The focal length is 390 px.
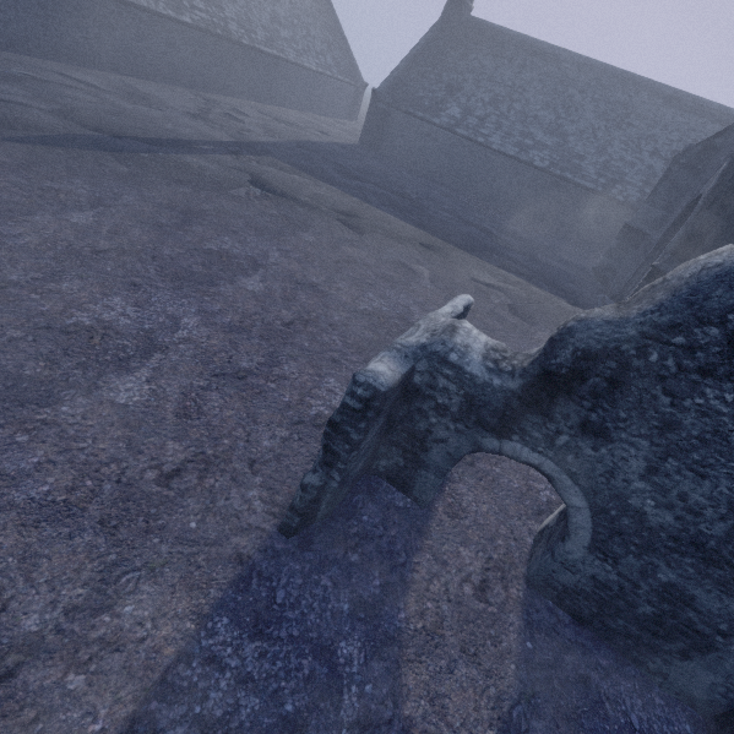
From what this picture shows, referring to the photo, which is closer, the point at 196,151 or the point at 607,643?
the point at 607,643

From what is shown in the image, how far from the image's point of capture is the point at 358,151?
940 inches

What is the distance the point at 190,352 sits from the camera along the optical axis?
538cm

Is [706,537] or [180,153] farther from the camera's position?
[180,153]

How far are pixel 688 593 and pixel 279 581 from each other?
3.53 metres

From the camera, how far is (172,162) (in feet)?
36.9

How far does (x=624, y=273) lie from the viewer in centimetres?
1474

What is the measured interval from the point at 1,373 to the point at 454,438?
4.80m

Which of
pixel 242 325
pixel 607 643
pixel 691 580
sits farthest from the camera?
pixel 242 325

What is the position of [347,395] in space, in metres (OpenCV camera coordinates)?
(-0.17, 0.24, 3.40)

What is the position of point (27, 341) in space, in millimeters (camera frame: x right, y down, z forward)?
(-3968, -311, 4669)

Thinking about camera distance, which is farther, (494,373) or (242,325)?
(242,325)

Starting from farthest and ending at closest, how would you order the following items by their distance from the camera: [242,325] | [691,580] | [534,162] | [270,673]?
[534,162], [242,325], [691,580], [270,673]

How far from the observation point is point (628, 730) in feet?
11.2

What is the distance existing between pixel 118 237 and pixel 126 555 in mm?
6018

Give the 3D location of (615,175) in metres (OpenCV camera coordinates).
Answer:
(14.00, -10.78, 21.52)

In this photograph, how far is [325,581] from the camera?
3.61 metres

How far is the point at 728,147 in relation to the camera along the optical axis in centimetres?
1211

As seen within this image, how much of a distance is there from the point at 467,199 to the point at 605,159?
8501 mm

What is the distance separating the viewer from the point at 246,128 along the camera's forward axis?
1849 cm

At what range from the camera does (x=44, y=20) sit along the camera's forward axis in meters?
15.9

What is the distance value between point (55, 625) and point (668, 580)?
4836 millimetres

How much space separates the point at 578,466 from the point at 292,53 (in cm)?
3460
